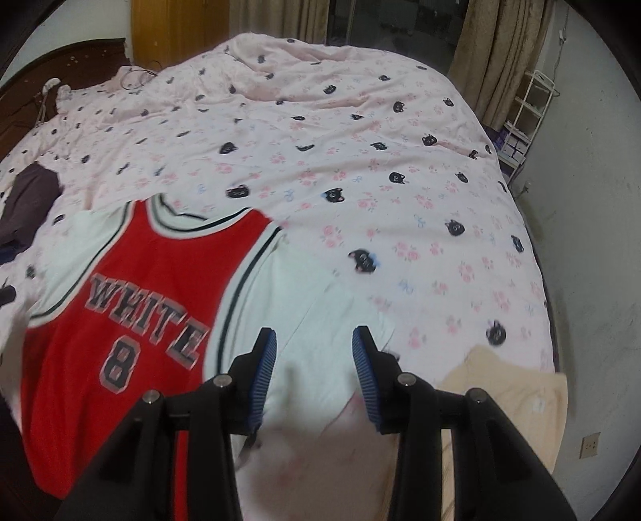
Does pixel (370, 76) fall at a range of less than 20 centimeters from the camera? Return a boolean.
false
From the camera, how far is pixel (144, 116)? (Unit: centimeters) Tell me briefly.
Depth: 54.5 centimeters.
Which of these two is further from the camera: pixel (265, 429), pixel (295, 136)? Answer in a sentence.
Pixel (295, 136), it's more distant.
